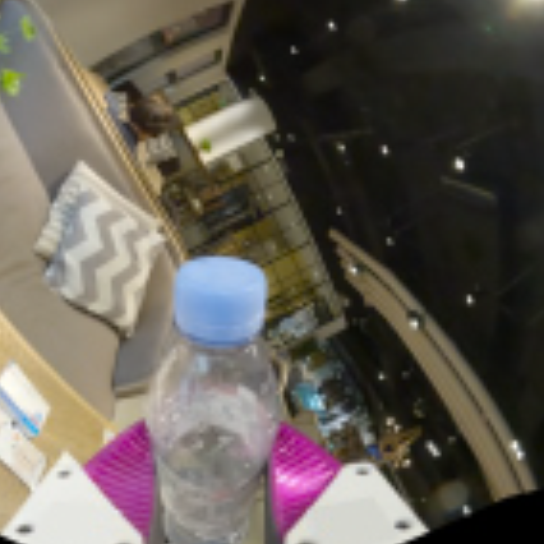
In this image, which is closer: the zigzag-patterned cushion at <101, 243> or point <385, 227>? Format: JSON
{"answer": "zigzag-patterned cushion at <101, 243>"}

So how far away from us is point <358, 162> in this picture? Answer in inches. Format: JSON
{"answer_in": 164.3}

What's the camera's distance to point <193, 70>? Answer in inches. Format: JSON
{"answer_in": 204.0}

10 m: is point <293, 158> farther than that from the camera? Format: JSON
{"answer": false}

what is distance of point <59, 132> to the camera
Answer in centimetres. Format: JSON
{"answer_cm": 101.6}

